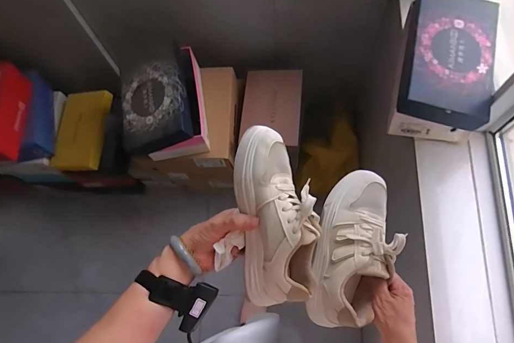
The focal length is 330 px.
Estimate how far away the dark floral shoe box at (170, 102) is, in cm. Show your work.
Edges: (160, 44), (160, 160)
Real size across the view ~ 32.6 cm
Size in the image = 160 - 44 = 116 px
Depth = focal length * real size / size in the image = 330 * 32.6 / 116 = 92.7 cm
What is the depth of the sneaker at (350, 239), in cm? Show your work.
Edges: (370, 170), (342, 327)
Real size across the view ~ 24.3 cm
Size in the image = sqrt((370 - 342)**2 + (327 - 170)**2) = 159 px
Depth = focal length * real size / size in the image = 330 * 24.3 / 159 = 50.4 cm
